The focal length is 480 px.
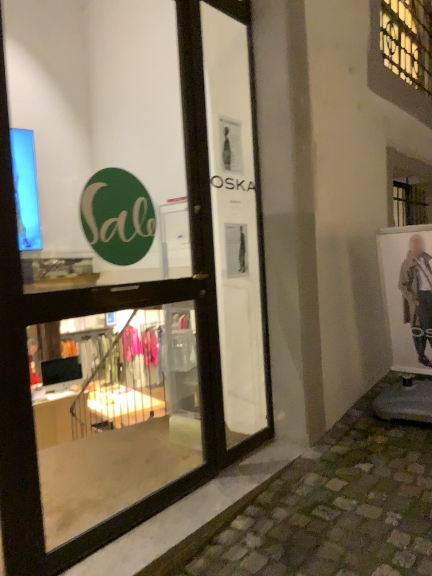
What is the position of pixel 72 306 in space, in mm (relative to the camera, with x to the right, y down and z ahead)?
(-528, 90, 1779)

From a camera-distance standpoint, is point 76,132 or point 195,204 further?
point 76,132

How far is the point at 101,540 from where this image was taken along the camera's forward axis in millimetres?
1828

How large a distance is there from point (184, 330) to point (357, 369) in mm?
1207

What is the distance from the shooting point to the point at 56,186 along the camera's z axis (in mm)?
4598

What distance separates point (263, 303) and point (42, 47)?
3.43 meters

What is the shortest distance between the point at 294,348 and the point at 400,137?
228cm

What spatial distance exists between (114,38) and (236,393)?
11.2ft

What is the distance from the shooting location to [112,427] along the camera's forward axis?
125 inches

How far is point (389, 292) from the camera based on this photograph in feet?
9.39

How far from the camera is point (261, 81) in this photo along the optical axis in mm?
2699

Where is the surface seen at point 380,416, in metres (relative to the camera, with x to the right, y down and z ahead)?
(0.98, 0.80, 2.86)

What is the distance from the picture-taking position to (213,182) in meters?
3.03

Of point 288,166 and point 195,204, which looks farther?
point 288,166

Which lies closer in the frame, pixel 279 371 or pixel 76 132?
pixel 279 371

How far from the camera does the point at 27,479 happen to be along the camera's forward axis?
1634 mm

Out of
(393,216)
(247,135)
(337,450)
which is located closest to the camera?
(337,450)

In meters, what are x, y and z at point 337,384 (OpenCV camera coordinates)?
(0.77, 0.65, 3.02)

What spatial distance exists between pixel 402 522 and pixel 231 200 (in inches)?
75.3

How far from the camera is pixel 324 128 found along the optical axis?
113 inches

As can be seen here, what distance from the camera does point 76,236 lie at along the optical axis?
4762 millimetres

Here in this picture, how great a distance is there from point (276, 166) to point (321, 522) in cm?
176

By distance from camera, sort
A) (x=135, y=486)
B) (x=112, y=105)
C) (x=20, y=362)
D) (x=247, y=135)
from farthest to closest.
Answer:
(x=112, y=105) > (x=247, y=135) > (x=135, y=486) > (x=20, y=362)
